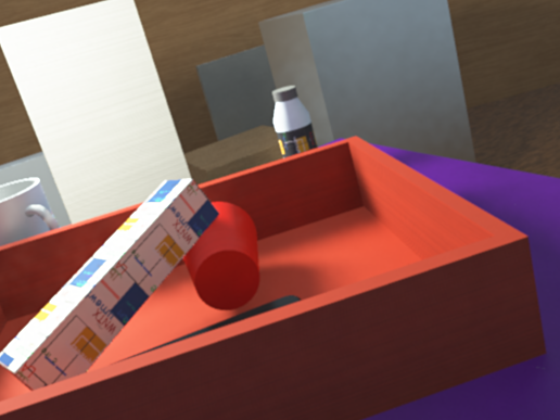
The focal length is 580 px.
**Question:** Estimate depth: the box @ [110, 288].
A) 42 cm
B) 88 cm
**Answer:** A) 42 cm

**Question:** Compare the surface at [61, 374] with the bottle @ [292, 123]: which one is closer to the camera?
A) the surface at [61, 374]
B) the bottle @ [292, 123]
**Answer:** A) the surface at [61, 374]

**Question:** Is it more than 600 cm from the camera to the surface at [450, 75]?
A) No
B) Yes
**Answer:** A) No

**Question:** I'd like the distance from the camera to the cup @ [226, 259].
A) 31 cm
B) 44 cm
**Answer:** B) 44 cm

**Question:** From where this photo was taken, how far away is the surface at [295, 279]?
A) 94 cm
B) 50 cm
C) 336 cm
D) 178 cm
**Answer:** B) 50 cm

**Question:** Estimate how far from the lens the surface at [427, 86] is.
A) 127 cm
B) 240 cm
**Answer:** B) 240 cm

